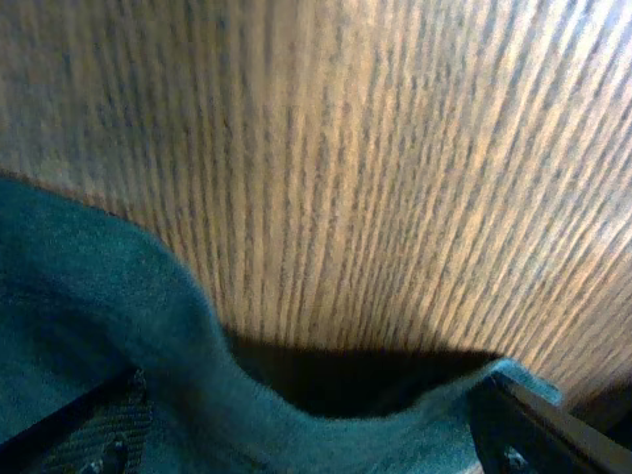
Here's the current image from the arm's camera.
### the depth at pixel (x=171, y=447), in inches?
4 in from the camera.

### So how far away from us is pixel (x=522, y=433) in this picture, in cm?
It's 7 cm away.

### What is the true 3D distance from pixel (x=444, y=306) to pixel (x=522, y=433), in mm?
I'd say 25 mm.

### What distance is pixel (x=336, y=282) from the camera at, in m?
About 0.08 m from the camera.

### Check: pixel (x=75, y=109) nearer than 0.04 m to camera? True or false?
False

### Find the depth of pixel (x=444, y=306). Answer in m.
The depth is 0.08 m.

